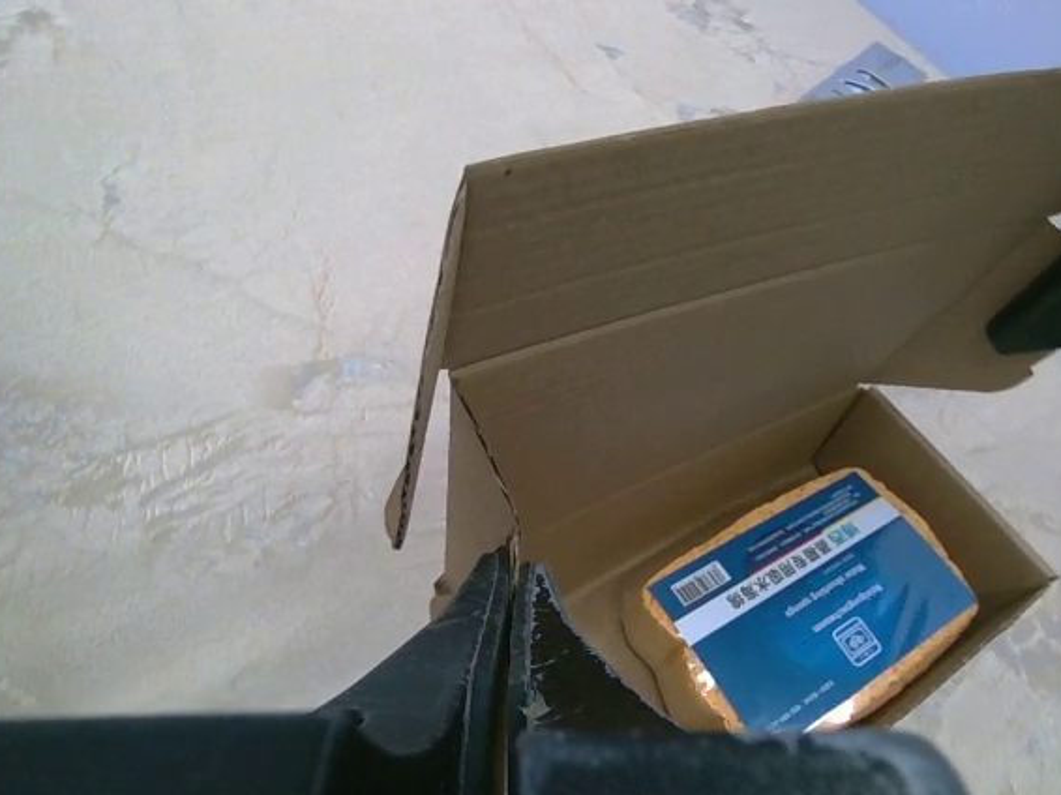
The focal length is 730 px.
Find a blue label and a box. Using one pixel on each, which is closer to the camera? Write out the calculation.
Blue label: pixel (821, 595), depth ≈ 23.3 cm
Box: pixel (672, 304), depth ≈ 14.5 cm
Depths: 14.5 < 23.3
Answer: box
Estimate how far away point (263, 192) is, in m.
0.334
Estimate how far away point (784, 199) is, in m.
0.133
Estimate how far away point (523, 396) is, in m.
0.151
